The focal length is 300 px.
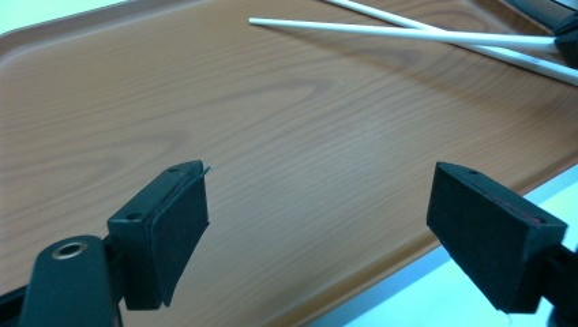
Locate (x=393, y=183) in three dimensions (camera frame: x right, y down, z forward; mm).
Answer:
(58, 11, 166)

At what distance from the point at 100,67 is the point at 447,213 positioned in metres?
0.239

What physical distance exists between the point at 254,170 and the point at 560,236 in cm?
13.3

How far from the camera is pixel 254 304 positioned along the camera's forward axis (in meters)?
0.134

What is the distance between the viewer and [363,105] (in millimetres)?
195

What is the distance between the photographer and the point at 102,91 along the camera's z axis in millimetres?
201

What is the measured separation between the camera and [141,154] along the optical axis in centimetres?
17.5

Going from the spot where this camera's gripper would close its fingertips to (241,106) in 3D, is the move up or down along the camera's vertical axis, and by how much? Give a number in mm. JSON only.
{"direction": "up", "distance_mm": 45}

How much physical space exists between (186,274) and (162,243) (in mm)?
80

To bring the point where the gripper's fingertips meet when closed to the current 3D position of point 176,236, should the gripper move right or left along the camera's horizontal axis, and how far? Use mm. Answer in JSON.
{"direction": "left", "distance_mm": 39}

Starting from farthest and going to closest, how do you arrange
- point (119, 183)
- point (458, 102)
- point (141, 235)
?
point (458, 102)
point (119, 183)
point (141, 235)

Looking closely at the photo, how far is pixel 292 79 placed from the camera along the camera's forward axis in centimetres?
20.7

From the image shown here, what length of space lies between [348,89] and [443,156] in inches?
2.92

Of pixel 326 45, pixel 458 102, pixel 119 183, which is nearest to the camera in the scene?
pixel 119 183

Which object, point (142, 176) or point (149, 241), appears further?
point (142, 176)

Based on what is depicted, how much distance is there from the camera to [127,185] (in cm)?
16.5

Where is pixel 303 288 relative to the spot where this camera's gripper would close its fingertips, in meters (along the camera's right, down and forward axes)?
(-0.003, 0.051, 0.024)

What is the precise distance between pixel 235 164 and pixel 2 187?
5.11 inches

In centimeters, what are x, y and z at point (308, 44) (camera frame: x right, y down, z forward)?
(1.5, -9.1, 22.6)

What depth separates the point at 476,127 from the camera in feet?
0.611

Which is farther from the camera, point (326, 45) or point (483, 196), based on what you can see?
point (326, 45)

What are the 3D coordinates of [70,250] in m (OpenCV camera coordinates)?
(-0.048, 0.019, 0.064)

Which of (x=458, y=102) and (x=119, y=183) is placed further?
(x=458, y=102)

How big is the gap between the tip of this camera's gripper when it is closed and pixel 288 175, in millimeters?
56

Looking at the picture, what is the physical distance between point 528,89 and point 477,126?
56mm

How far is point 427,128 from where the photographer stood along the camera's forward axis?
18.5 centimetres

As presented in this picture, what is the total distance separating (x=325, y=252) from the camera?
146 mm
